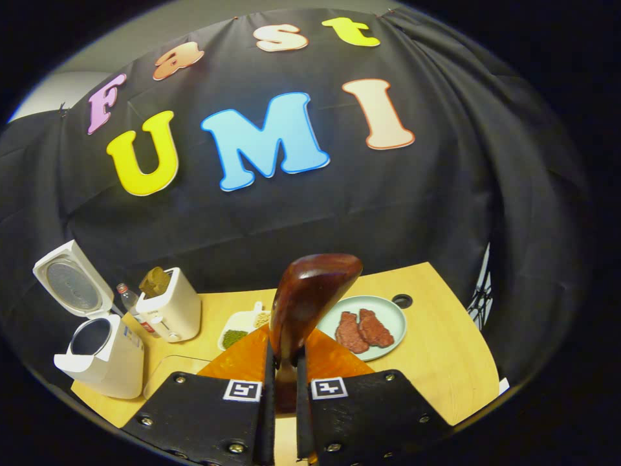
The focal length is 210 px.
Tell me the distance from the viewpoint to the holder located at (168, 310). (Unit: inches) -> 14.8 inches
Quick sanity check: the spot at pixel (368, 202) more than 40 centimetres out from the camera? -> yes
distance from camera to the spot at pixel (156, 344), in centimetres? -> 39.6 centimetres
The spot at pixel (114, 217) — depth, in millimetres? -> 532 millimetres
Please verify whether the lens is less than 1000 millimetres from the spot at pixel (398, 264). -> yes
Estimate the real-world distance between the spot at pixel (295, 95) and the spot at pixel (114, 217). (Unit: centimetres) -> 82.4 centimetres
